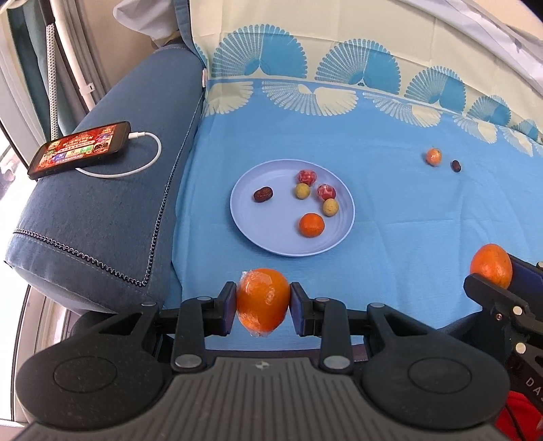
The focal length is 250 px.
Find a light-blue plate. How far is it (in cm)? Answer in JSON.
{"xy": [272, 237], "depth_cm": 37.9}
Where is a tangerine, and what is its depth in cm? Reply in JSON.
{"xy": [311, 225], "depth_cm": 36.8}
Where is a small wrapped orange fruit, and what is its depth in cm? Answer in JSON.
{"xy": [433, 156], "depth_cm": 47.0}
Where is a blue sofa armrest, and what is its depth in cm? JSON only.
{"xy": [102, 221], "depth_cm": 24.3}
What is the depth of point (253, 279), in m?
0.138
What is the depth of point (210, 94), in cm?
61.8
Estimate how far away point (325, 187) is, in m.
0.412
